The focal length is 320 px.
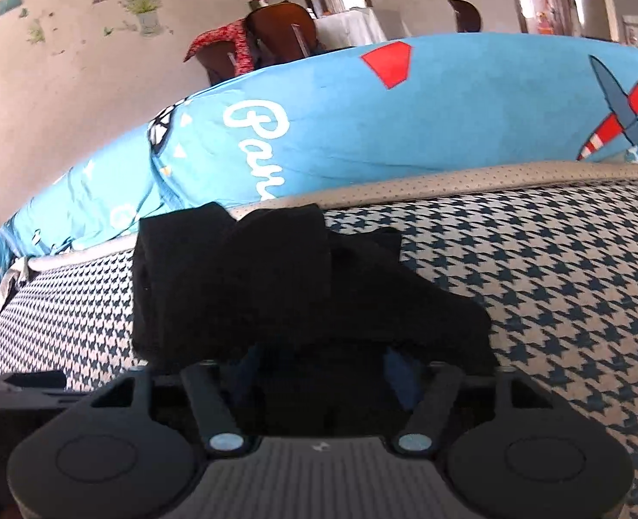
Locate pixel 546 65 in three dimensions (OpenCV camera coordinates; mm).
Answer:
(267, -233, 254)

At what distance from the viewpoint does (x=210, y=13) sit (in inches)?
64.58

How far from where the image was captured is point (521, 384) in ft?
0.236

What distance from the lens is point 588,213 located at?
229mm

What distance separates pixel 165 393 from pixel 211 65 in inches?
75.25

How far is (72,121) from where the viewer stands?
1.083 meters

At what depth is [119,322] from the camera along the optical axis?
328 mm

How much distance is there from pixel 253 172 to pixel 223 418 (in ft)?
1.247

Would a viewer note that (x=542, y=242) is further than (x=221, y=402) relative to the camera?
Yes

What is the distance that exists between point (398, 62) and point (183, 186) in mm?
336

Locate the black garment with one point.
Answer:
(274, 284)

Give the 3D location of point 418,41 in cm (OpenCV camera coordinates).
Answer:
(11.5, -25.7, 30.1)

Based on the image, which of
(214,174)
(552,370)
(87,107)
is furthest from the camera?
(87,107)

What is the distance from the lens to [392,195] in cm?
34.2

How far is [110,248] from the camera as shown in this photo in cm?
50.0

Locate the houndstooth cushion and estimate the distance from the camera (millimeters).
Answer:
(553,297), 187 millimeters

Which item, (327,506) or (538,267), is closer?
(327,506)

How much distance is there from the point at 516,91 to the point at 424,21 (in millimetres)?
2543

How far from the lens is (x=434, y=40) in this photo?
29.4 centimetres
